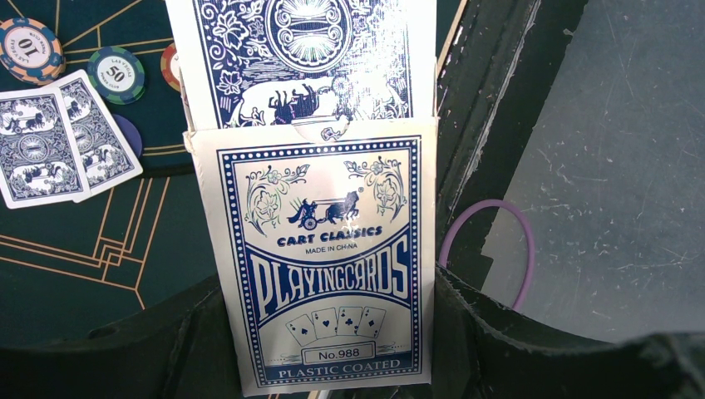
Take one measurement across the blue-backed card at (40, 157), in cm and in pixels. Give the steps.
Physical span ≈ 8.9 cm
Endpoints: (32, 89), (46, 203)
Apparent span = sqrt((46 - 32)^2 + (203 - 89)^2) = 115 px
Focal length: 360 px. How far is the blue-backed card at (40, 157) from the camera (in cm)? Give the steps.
Depth = focal length * physical span / apparent span = 360 * 8.9 / 115 = 27.9 cm
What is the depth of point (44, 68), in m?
0.260
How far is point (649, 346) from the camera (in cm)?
3.8
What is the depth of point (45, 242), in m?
0.298
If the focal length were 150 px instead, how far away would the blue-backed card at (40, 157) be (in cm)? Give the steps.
Depth = focal length * physical span / apparent span = 150 * 8.9 / 115 = 11.6 cm
